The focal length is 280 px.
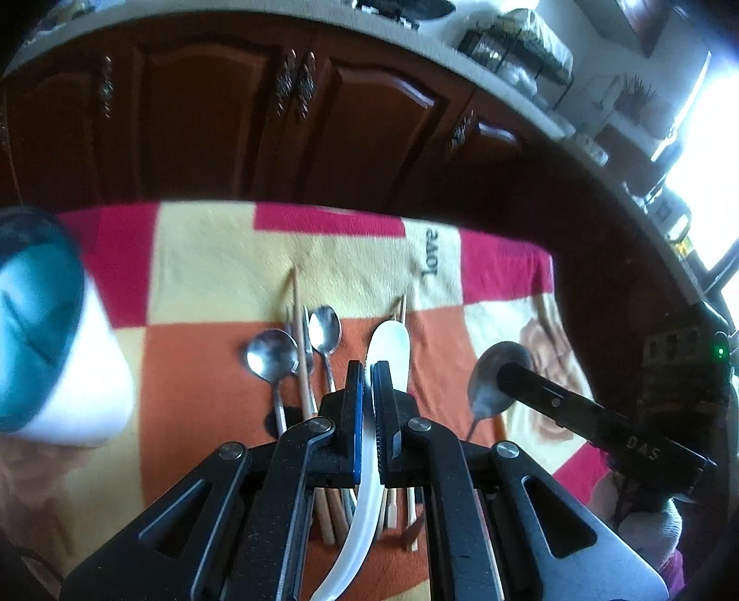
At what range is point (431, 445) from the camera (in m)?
0.071

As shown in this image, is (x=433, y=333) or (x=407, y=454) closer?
(x=407, y=454)

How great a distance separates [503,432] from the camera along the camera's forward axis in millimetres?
260

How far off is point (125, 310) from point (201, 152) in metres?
0.489

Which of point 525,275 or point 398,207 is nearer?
point 525,275

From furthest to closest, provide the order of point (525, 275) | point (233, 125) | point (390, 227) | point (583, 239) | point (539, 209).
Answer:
point (539, 209) → point (583, 239) → point (233, 125) → point (525, 275) → point (390, 227)

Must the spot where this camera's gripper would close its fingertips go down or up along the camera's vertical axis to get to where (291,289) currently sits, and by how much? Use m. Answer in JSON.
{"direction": "up", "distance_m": 0.047}

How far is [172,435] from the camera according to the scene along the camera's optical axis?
6.27 inches

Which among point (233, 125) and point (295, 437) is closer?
point (295, 437)

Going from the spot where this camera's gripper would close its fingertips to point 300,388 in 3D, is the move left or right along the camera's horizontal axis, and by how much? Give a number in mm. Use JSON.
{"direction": "left", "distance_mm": 50}

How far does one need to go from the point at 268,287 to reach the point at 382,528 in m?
0.229

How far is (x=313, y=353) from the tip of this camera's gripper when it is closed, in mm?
123

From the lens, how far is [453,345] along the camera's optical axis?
31.0 centimetres

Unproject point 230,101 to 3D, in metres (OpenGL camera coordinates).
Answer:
(-0.274, 0.408, -0.422)

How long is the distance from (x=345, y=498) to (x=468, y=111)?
79.1 centimetres

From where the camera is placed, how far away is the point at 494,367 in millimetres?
153

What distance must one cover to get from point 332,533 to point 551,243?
2.997 ft

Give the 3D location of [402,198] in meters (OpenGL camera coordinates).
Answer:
(0.107, 0.303, -0.784)

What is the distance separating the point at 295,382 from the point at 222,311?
8.8cm

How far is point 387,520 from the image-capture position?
17.5cm

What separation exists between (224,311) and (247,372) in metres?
0.058

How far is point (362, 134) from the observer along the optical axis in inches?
22.90

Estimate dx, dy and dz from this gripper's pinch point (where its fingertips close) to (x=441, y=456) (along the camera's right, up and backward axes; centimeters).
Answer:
(2.1, -0.6, 6.4)

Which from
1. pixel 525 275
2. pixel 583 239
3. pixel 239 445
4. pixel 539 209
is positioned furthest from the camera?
pixel 539 209

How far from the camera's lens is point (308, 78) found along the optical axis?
43.2cm

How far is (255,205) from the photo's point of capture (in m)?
0.244

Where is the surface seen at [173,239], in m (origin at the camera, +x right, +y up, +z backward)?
(-0.169, 0.056, -0.206)
